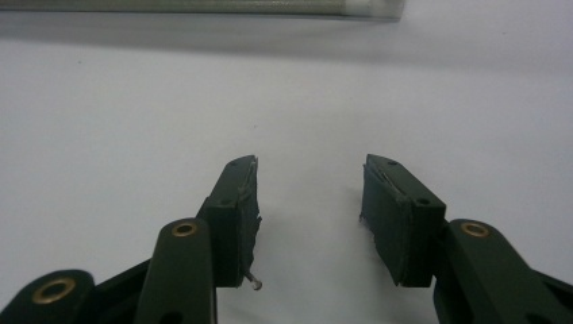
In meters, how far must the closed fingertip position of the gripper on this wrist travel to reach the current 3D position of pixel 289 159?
0.024

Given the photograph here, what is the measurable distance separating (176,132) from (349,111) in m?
0.090

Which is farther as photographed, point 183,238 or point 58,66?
point 58,66

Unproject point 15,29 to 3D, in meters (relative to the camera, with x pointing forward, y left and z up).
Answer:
(0.267, 0.246, 0.121)

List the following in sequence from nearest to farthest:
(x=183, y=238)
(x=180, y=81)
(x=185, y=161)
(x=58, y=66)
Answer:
(x=183, y=238) → (x=185, y=161) → (x=180, y=81) → (x=58, y=66)

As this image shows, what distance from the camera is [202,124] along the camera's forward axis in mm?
156

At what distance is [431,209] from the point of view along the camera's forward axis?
6.7 cm

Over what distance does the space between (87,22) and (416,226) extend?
0.302m

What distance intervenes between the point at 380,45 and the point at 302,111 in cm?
6.3

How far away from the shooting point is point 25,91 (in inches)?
8.14

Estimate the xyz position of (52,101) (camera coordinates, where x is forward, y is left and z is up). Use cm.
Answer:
(19.3, 15.5, 4.0)

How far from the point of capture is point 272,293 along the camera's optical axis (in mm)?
104

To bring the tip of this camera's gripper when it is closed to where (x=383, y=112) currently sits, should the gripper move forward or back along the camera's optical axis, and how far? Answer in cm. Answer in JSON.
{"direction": "forward", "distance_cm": 2.6}

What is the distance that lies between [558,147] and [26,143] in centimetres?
26.9

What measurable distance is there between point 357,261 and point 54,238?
0.440 ft

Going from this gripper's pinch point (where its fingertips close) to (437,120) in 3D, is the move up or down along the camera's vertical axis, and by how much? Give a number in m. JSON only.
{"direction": "up", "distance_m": 0.025}

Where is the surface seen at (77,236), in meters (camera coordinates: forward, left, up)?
(0.132, 0.094, -0.034)

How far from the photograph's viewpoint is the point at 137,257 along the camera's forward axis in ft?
0.381

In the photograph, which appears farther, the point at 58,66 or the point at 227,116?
the point at 58,66

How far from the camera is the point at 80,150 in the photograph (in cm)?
16.2

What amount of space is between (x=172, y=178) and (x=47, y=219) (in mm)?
63

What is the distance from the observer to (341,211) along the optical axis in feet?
0.381

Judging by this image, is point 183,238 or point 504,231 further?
point 504,231

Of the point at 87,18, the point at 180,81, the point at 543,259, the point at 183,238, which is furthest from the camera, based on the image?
the point at 87,18

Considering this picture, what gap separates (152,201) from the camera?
0.442 feet

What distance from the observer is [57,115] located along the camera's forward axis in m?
0.184

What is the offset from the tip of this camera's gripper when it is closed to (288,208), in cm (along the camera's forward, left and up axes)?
(0.8, 0.8, -1.3)
